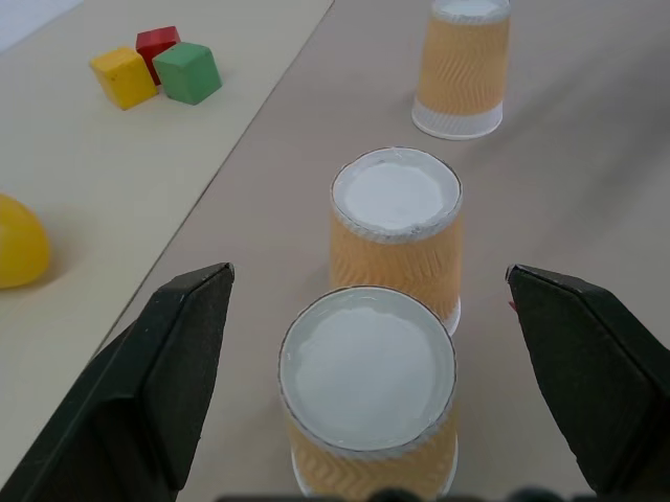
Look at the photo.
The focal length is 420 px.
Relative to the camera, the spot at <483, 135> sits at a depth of 32 centimeters.
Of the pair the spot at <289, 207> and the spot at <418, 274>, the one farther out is the spot at <289, 207>.
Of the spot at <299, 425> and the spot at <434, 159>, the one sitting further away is the spot at <434, 159>.
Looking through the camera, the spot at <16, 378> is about 23 centimeters away.
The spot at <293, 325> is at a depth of 13 centimeters.
